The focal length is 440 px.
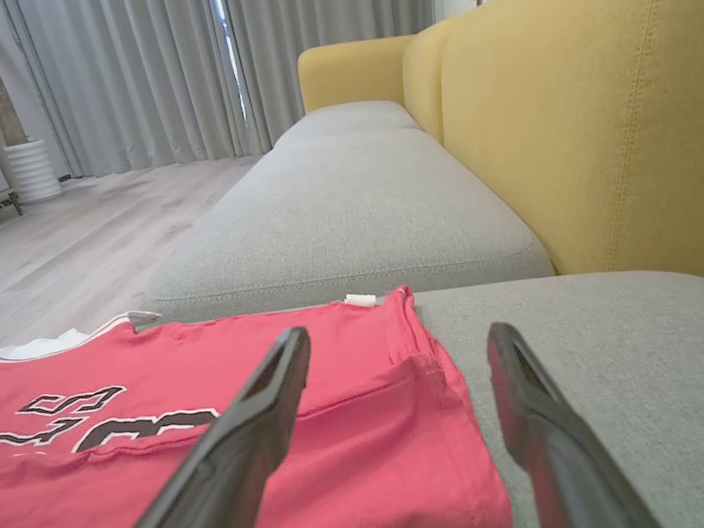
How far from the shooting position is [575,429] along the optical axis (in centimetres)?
7.1

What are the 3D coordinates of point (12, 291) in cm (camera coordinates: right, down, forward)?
(-117.6, 9.9, 160.8)

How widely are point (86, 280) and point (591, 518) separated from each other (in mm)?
1812

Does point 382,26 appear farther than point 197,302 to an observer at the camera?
Yes

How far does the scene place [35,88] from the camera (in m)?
3.450

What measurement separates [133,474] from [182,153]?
3753mm

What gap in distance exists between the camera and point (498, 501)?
168mm

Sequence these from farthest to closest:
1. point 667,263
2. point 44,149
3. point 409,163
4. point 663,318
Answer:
1. point 44,149
2. point 409,163
3. point 667,263
4. point 663,318

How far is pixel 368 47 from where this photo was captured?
255.0 cm

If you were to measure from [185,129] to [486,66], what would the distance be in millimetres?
3151

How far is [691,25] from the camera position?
1.297 feet

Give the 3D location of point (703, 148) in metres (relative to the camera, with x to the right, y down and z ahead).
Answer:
(0.362, -0.120, 0.429)

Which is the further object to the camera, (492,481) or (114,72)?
(114,72)

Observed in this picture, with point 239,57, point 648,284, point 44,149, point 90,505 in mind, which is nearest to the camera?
point 90,505

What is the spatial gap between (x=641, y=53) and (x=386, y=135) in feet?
3.133

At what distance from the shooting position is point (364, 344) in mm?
314

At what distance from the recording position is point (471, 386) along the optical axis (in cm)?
25.7

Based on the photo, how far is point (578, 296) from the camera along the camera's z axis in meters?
0.357

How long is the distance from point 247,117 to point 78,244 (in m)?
1.868

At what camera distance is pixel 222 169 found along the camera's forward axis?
3.208 meters

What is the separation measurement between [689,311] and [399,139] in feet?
3.238

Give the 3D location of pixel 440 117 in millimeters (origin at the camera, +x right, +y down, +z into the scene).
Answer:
(303, -495, 1520)

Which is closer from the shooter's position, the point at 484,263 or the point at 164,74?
the point at 484,263
